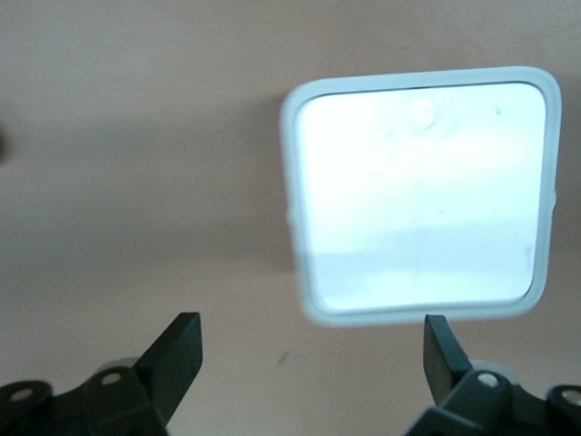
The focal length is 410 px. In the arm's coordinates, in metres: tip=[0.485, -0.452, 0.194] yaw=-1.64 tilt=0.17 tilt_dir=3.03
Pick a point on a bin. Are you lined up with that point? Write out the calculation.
Bin: at (419, 206)
Going straight down, the gripper lands at: (321, 261)
Gap right in the image ~ 0.058 m
Gap up in the image ~ 0.031 m
Image right, in the arm's axes = (cos(yaw), sin(yaw)) = (cos(-1.64), sin(-1.64)) = (-0.069, -0.998)
Image up, in the arm's axes = (-sin(yaw), cos(yaw)) = (0.998, -0.069)
Move = gap right * image right + gap up * image up = 0.058 * (-0.069, -0.998) + 0.031 * (0.998, -0.069) = (0.027, -0.060) m
Target = tip + move = (0.485, -0.452) + (0.027, -0.060) = (0.512, -0.512) m
Distance to move = sqrt(0.027**2 + (-0.060)**2) = 0.066 m
Lined up (within 0.02 m)? 0.066 >= 0.02, so no
